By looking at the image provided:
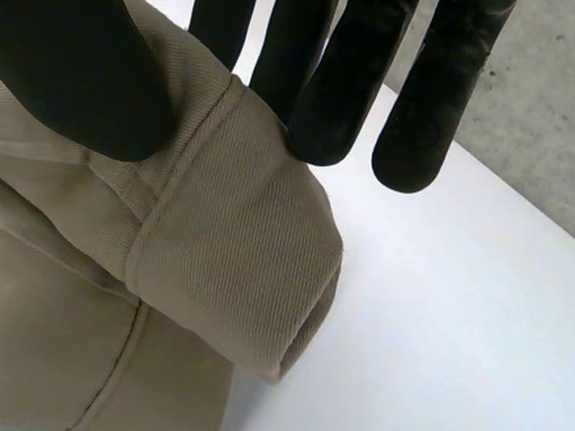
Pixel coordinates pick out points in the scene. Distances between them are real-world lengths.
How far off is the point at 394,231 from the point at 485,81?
0.711ft

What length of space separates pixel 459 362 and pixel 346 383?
94 millimetres

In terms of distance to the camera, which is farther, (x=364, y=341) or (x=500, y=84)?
(x=500, y=84)

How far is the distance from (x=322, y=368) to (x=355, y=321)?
0.048 meters

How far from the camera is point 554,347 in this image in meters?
0.422

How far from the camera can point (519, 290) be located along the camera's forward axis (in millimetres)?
454

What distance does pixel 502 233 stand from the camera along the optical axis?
0.499m

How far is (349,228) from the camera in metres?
0.422

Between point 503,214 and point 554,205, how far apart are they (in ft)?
0.231

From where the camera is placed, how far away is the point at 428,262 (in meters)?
0.436

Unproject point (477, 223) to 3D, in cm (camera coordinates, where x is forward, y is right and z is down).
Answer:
(49.5, 17.5, 0.7)

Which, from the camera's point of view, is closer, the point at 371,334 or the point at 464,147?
the point at 371,334

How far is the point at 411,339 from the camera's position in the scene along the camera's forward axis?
0.382 metres

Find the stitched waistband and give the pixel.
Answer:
(224, 220)

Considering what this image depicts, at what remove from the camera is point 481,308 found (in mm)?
424

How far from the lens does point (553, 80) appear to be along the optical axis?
1.691 feet

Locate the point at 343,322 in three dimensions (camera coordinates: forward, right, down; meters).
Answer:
(0.366, 0.038, 0.073)
